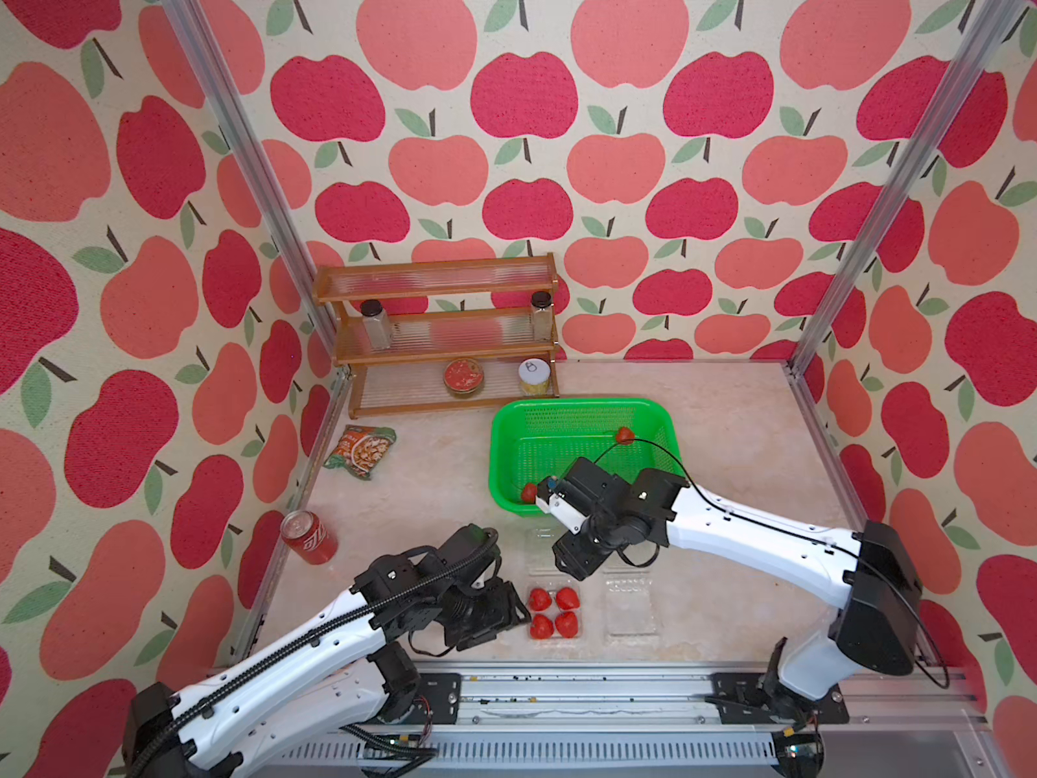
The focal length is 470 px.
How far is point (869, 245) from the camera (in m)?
0.980
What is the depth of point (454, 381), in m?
1.132
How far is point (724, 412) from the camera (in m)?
1.133
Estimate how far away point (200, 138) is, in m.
0.755
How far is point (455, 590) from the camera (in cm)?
61.3
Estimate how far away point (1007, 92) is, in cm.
70.1
